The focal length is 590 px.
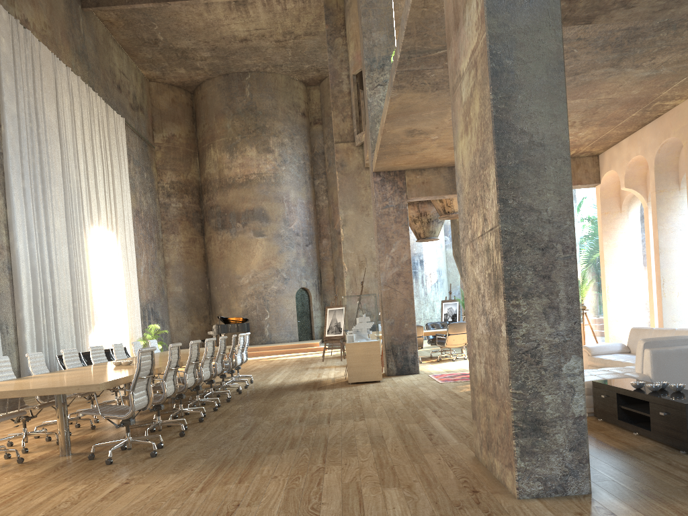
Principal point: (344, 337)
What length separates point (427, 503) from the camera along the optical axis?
3.57 meters

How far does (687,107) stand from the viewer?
8.27 meters

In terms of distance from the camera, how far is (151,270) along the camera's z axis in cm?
2288

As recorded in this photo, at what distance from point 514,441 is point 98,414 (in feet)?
12.3

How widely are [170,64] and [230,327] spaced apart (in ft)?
34.5

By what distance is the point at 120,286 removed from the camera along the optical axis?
19111 mm

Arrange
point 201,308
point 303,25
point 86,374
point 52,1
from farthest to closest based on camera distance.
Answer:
point 201,308
point 303,25
point 52,1
point 86,374

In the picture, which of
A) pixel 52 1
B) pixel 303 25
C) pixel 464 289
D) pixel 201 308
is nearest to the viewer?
pixel 464 289

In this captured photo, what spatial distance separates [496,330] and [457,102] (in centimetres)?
177

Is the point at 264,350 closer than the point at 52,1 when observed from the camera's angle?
No

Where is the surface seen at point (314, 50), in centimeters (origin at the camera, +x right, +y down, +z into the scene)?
(-115, -1109, 2276)

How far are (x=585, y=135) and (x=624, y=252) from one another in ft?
8.73

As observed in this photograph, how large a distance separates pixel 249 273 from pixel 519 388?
2181cm

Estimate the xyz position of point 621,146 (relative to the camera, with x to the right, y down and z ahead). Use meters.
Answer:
(4.80, -3.30, 10.20)

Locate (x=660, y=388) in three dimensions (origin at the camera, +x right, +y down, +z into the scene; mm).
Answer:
(2624, 421, 4891)

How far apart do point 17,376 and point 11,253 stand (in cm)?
272

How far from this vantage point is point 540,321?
348cm

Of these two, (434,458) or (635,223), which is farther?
(635,223)

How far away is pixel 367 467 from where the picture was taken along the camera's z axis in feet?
14.9

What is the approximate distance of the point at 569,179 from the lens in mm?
3458

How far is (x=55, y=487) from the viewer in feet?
15.3

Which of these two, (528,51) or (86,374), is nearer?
(528,51)

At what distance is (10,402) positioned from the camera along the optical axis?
21.3 ft
